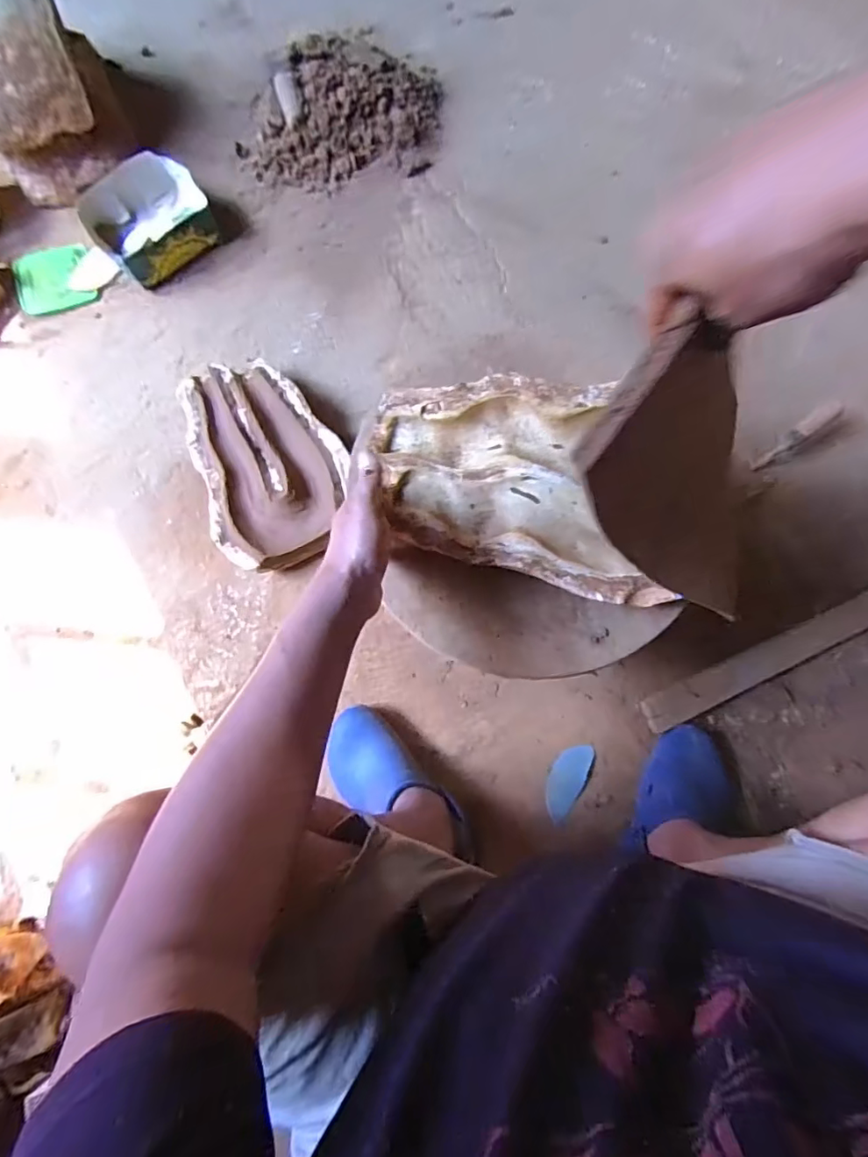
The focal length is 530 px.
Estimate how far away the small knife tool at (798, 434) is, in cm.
85.3
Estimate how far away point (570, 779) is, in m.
0.789
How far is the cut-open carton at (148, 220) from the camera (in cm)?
97.5
